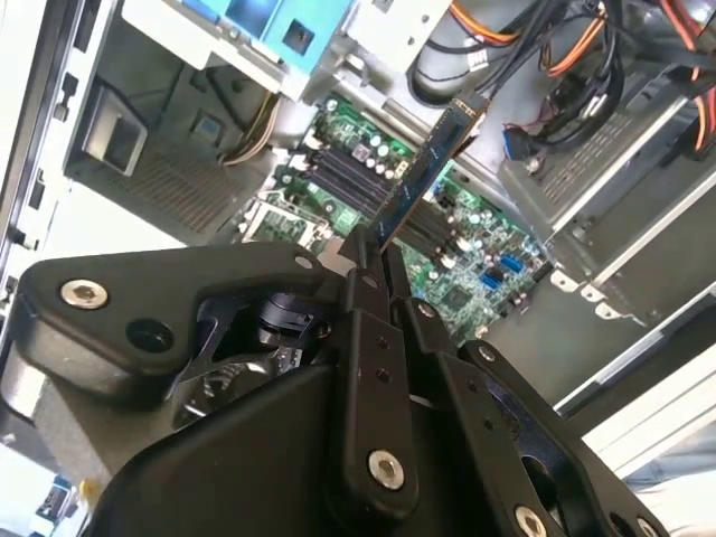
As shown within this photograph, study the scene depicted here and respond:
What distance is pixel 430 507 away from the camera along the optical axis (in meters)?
0.067

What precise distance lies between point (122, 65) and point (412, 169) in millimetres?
195

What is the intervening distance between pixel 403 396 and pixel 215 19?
0.619 feet

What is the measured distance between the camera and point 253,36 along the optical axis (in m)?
0.188

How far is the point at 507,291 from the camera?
1.350ft

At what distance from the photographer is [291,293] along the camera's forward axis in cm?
10.4

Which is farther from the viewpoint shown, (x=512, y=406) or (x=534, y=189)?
(x=534, y=189)

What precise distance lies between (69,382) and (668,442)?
2.130ft

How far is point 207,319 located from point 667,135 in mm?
395

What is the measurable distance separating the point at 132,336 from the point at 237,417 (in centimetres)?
2.1

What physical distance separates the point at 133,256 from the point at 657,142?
0.403 metres

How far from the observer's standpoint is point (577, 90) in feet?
0.983

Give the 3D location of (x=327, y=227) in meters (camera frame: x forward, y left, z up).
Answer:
(0.392, 0.026, 0.035)

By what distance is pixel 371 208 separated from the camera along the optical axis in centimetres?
37.8

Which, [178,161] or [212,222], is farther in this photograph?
[178,161]

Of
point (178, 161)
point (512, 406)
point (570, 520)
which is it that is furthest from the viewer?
point (178, 161)

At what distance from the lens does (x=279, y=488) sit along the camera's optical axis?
6.0 cm

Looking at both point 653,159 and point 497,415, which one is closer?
point 497,415

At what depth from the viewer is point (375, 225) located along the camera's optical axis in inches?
6.09

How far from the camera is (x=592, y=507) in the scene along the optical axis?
0.079 m

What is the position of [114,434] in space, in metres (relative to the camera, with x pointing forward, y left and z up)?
(0.063, 0.035, -0.024)

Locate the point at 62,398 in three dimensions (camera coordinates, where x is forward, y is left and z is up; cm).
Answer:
(6.4, 4.3, -1.9)

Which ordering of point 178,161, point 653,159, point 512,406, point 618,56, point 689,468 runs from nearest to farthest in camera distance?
point 512,406
point 618,56
point 178,161
point 653,159
point 689,468
